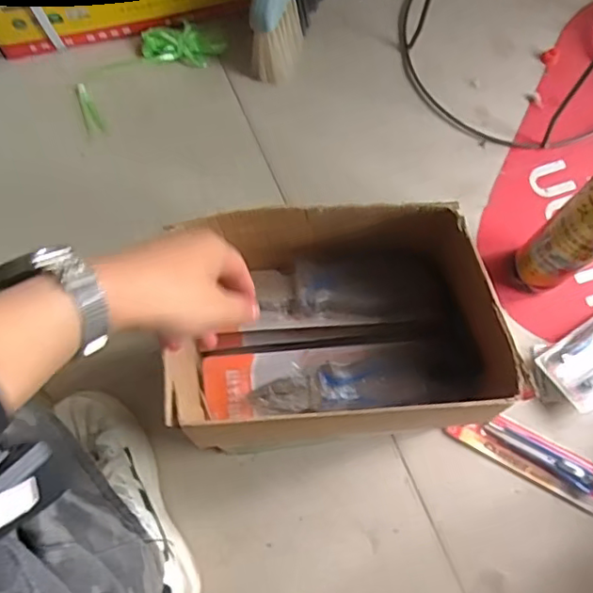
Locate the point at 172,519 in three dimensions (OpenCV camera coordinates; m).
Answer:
(-0.139, 0.250, 0.659)

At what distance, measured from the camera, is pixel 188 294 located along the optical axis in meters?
0.312

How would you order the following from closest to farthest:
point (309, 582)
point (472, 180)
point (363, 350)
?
1. point (363, 350)
2. point (309, 582)
3. point (472, 180)

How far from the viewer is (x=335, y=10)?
0.841 metres

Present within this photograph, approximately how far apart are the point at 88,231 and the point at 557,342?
0.598 meters

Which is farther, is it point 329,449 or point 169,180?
point 169,180

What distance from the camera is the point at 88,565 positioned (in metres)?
0.394

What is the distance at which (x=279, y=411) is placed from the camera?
54.8cm

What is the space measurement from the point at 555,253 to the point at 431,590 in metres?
0.387

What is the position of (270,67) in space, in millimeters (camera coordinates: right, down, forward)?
(-35, -306, 782)

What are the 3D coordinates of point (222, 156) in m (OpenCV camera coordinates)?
(-0.100, -0.189, 0.793)

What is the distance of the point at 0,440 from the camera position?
0.256 m

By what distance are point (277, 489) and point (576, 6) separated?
30.72 inches

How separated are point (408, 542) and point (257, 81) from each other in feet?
2.031

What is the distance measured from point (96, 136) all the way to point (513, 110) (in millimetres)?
570

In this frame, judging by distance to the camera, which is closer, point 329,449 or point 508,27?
point 329,449

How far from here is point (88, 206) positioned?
30.51 inches

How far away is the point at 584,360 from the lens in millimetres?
676

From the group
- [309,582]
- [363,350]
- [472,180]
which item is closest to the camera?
[363,350]

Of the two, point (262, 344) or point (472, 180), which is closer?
point (262, 344)

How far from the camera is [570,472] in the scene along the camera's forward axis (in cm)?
66.4

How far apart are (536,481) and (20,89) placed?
83.1 centimetres

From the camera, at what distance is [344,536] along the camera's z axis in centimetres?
65.3
